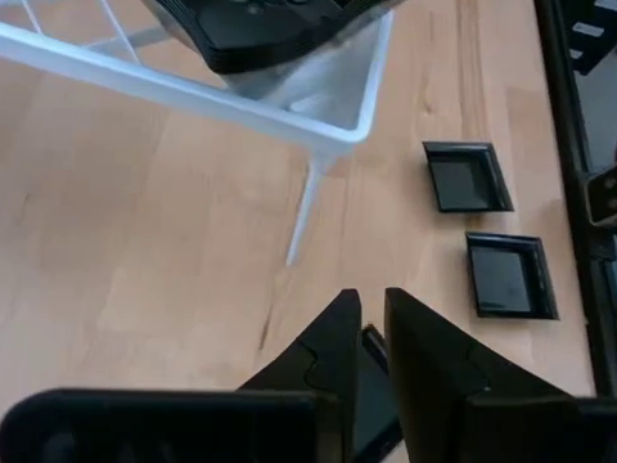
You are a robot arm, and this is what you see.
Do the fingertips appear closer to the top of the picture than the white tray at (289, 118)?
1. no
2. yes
1
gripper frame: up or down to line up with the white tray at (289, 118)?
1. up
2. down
1
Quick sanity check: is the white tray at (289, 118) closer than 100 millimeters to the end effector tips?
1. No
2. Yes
2
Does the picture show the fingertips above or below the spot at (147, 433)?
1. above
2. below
1
